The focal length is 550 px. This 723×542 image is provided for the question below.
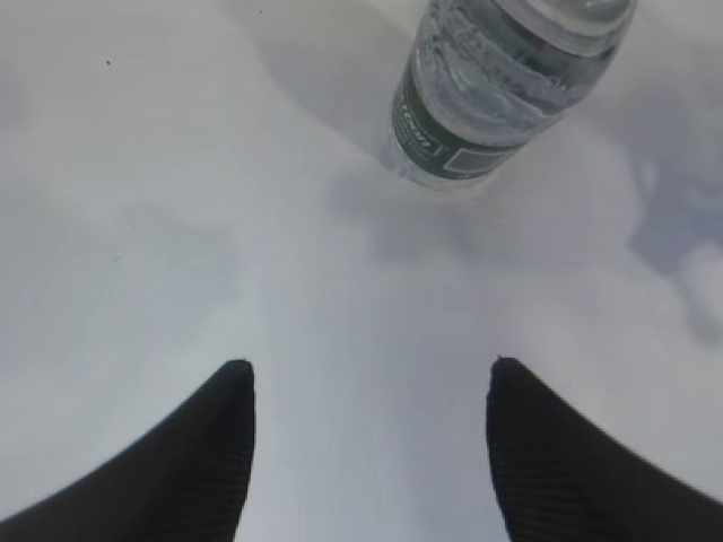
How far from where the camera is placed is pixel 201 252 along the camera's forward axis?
0.855 ft

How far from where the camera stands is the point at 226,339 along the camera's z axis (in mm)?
257

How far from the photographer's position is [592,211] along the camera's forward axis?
0.911ft

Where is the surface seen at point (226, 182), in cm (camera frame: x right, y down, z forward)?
(-6.4, -3.4, 26.5)

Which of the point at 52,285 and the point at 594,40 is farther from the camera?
the point at 52,285

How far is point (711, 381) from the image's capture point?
10.78 inches

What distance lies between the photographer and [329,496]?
10.01 inches

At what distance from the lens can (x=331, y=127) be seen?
271mm

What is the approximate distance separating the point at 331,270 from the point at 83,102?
0.462 ft

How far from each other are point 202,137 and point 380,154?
85mm

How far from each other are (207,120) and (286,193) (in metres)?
0.05

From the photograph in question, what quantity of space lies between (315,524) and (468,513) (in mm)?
70

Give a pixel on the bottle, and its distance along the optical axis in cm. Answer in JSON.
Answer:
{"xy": [497, 92], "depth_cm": 16.2}

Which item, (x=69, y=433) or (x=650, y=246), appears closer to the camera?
(x=69, y=433)

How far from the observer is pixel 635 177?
0.28 metres

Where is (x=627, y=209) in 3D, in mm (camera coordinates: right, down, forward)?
(132, -22, 279)

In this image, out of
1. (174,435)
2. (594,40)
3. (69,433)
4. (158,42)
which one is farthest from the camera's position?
(158,42)

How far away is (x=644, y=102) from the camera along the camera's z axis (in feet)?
0.94
